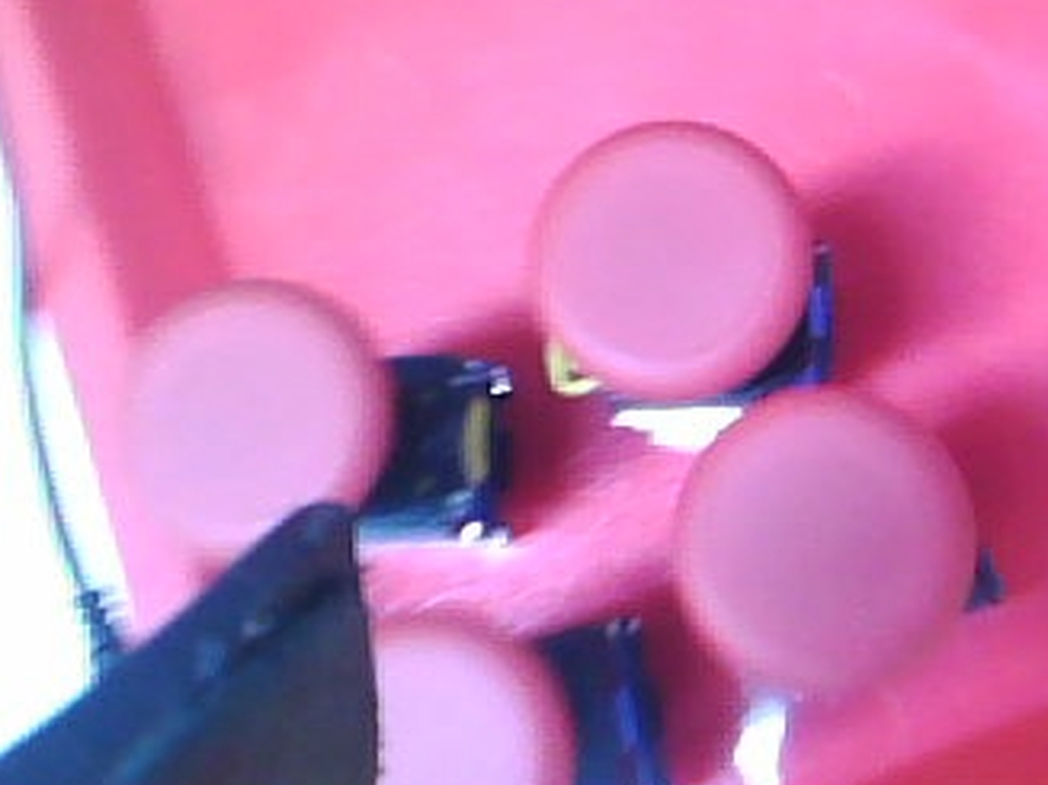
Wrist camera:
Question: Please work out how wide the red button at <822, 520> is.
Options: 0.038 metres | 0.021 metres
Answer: 0.038 metres

